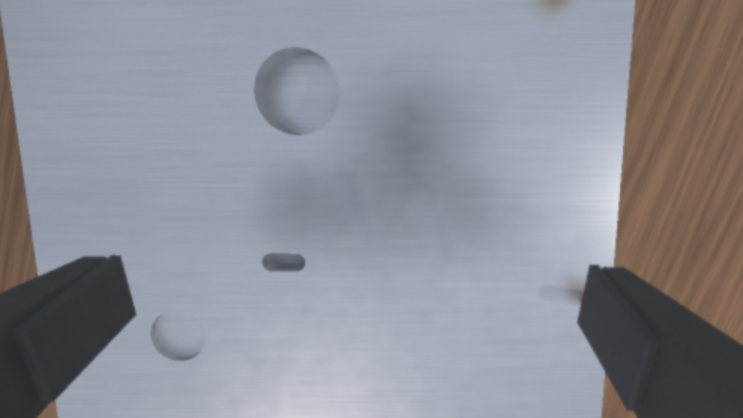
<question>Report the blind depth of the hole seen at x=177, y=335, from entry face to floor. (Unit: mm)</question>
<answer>3mm</answer>
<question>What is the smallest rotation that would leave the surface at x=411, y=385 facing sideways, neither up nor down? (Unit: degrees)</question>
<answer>90°</answer>
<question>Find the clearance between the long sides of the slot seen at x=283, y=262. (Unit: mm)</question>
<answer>7mm</answer>
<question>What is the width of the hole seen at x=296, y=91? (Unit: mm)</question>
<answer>29mm</answer>
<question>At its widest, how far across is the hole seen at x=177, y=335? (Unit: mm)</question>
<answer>20mm</answer>
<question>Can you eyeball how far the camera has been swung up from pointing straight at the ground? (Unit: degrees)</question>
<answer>12°</answer>
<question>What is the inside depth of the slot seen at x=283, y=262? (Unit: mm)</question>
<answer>9mm</answer>
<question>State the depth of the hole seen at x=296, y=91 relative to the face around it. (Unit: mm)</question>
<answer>14mm</answer>
